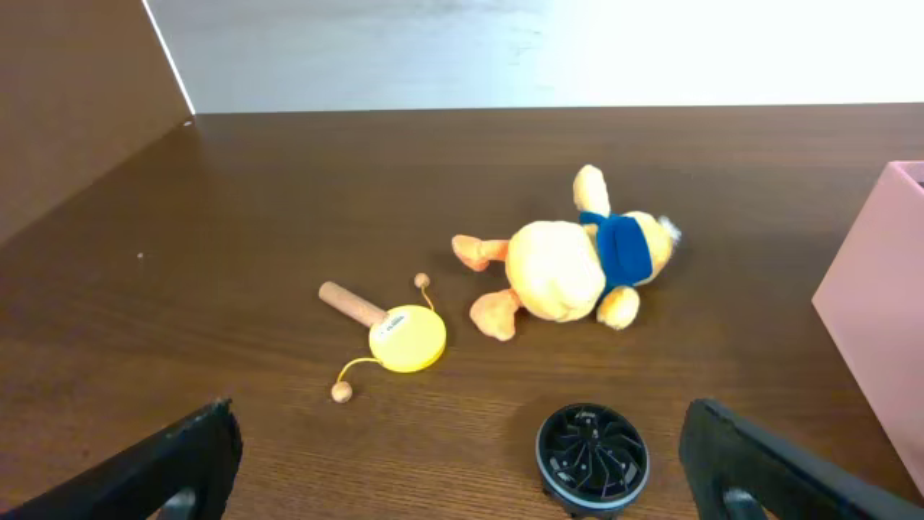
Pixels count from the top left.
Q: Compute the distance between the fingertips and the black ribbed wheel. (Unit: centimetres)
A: 14.8 centimeters
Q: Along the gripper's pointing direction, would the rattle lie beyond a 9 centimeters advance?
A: yes
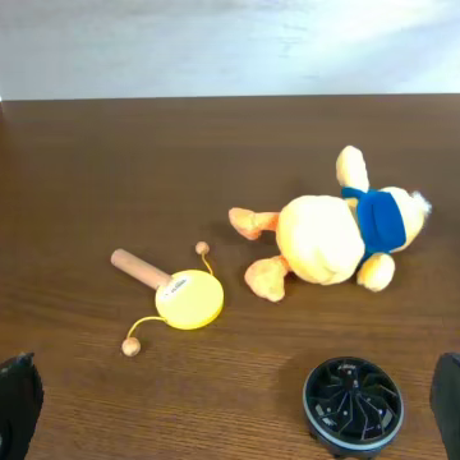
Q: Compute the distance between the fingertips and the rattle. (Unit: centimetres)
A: 21.6 centimeters
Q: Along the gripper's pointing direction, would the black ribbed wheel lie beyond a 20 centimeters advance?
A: no
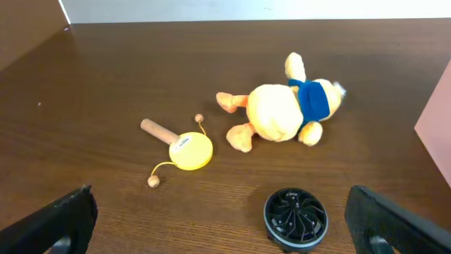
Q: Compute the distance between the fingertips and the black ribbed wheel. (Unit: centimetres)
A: 14.8 centimeters
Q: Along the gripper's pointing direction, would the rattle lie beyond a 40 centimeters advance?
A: no
